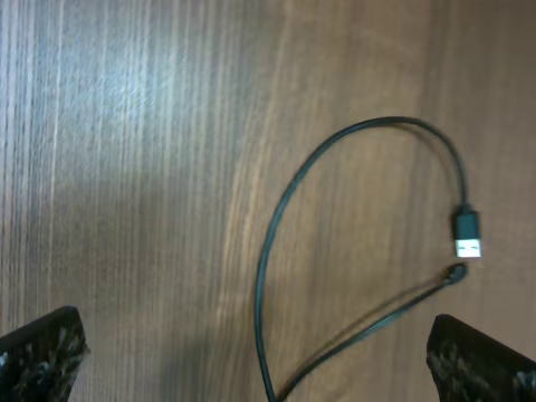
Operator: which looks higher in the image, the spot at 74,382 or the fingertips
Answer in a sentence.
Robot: In the image, the fingertips appear higher than the spot at 74,382.
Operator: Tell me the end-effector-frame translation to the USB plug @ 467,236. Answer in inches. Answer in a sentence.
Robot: You'd move 5.2 in right, 1.9 in down and 4.9 in forward.
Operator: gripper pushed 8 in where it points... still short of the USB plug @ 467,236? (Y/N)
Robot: N
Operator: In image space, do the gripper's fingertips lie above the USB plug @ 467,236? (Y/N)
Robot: N.
